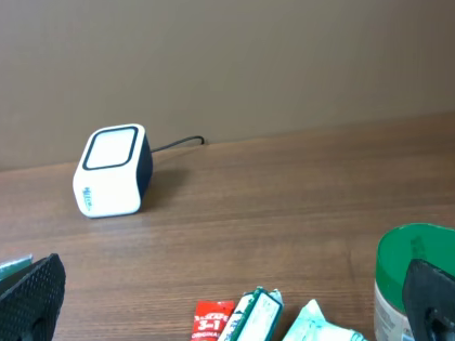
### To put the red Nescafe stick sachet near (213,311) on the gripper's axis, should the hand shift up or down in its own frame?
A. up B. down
B. down

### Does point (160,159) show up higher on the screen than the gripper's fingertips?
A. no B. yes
B. yes

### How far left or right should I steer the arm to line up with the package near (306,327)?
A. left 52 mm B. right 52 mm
B. right 52 mm

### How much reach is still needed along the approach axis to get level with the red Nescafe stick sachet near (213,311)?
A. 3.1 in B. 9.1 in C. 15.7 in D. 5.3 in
D. 5.3 in

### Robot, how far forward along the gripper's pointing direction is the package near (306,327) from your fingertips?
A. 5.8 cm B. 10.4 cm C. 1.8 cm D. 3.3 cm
B. 10.4 cm

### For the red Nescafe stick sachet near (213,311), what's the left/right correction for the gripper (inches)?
left 0.7 in

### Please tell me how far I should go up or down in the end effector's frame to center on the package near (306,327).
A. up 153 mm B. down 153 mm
B. down 153 mm

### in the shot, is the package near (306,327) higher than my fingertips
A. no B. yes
A. no

